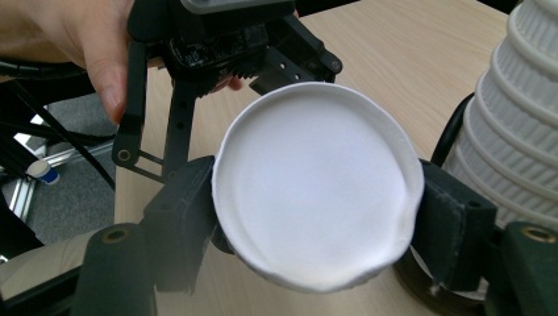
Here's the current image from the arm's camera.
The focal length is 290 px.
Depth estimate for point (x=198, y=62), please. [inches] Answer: 5.2 in
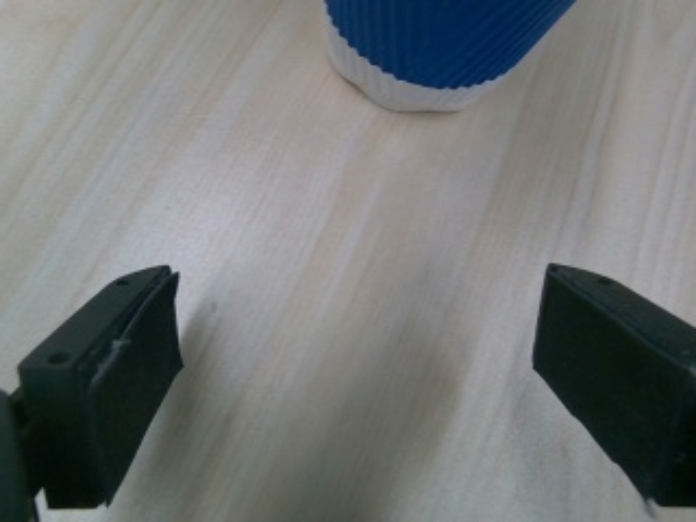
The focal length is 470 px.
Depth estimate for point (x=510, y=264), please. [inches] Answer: 5.2 in
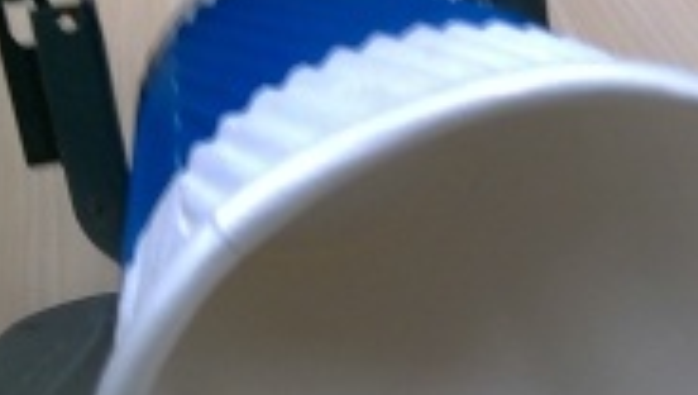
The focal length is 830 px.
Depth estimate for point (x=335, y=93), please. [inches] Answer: 2.8 in
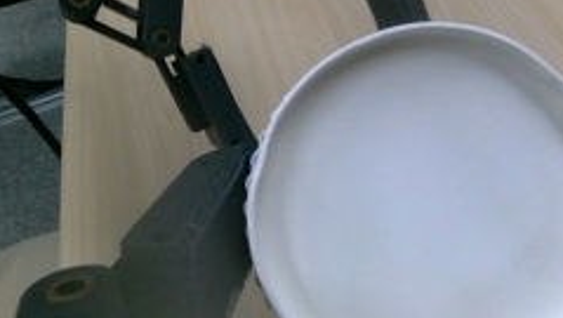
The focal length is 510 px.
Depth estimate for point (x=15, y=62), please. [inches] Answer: 59.3 in
